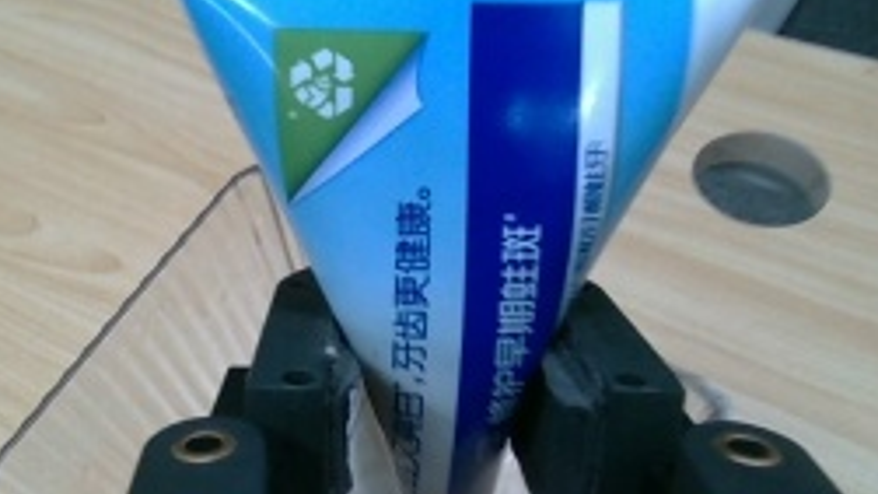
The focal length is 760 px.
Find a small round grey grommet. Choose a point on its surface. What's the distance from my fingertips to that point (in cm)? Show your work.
Where the fingertips would meet: at (429, 345), depth ≈ 11.2 cm
Small round grey grommet: at (760, 176), depth ≈ 30.0 cm
Ahead = object depth - fingertip depth = 30.0 - 11.2 = 18.8 cm
Right of the fingertips ≈ 14.6 cm
Down from the fingertips ≈ -5.6 cm
Straight-line distance = √(ahead² + right² + down²) = √(18.8² + 14.6² + (-5.6)²) = 24.5 cm
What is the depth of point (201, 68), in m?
0.374
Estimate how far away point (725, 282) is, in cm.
27.2
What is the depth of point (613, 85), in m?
0.069
